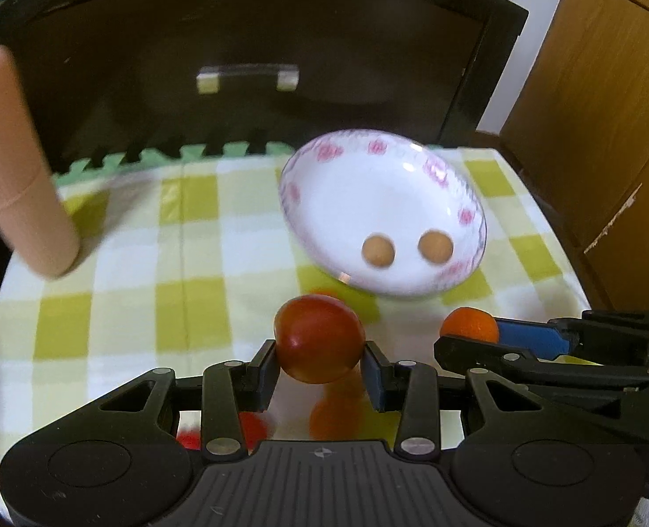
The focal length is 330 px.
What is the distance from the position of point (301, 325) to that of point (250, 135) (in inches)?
10.37

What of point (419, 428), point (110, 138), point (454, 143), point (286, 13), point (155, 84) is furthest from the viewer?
point (454, 143)

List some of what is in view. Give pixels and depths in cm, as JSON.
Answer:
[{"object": "orange", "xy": [469, 322], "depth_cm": 15.9}, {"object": "checked tablecloth", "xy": [125, 239], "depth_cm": 24.9}, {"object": "large red tomato", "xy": [318, 338], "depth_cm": 13.3}]

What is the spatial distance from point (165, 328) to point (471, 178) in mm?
354

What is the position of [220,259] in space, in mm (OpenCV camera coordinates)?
(-83, -4, 255)

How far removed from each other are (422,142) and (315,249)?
0.753ft

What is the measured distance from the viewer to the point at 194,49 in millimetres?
237

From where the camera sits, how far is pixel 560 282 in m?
0.294

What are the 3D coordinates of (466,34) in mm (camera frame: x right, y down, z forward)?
(147, -239, 257)

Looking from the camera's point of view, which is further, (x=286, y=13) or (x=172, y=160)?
(x=172, y=160)

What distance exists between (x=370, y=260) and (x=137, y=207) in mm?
216

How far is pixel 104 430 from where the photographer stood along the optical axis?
56 millimetres

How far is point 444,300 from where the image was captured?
0.266m

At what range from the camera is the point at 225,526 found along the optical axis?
38 mm

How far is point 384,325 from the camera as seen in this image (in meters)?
0.246

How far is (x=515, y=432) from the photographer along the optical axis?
56 mm

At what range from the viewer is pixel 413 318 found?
9.92 inches

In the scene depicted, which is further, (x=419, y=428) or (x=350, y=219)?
(x=350, y=219)
